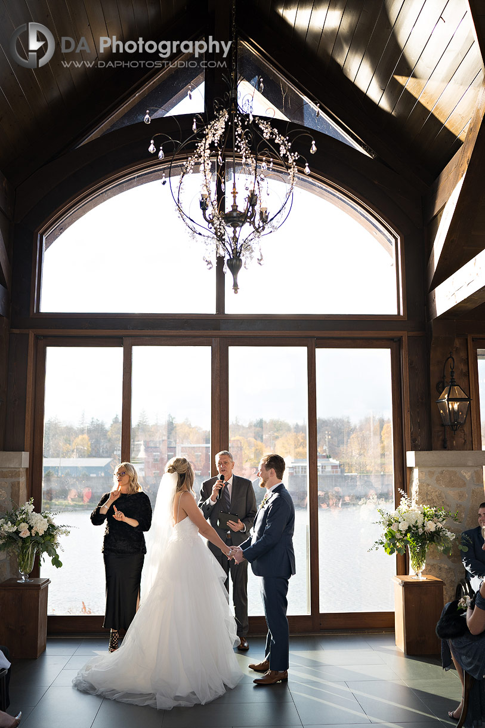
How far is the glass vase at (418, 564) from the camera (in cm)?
496.1
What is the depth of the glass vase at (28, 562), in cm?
486.7
